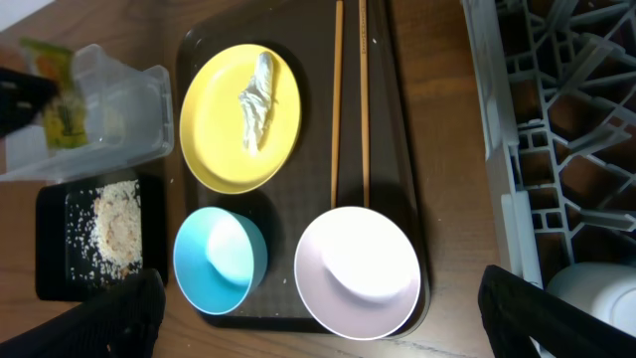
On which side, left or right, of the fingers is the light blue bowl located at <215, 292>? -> Left.
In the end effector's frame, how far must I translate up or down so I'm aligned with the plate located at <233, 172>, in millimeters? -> Down: 94 mm.
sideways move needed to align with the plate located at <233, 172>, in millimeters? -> Left: 107 mm.
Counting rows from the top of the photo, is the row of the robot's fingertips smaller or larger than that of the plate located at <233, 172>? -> Larger.
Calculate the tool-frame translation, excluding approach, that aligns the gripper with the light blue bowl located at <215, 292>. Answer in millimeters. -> Left: 124 mm / down: 220 mm.
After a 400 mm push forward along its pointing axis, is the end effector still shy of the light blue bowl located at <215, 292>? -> No.
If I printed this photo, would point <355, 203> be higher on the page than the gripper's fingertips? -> Yes.
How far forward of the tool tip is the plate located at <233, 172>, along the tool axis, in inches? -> Roughly 12.0 in.
